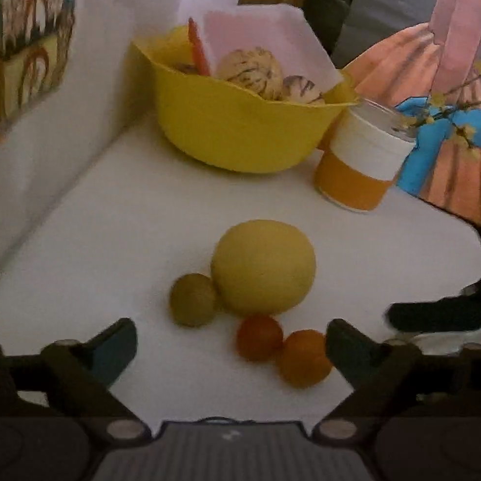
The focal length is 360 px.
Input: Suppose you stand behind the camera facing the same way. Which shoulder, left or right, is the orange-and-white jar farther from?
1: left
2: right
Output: 1
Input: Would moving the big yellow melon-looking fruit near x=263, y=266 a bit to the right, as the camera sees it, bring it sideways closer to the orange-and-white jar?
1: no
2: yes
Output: 2
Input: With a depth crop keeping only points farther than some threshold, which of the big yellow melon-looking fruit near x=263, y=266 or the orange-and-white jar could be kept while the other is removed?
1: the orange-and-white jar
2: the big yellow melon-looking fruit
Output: 1
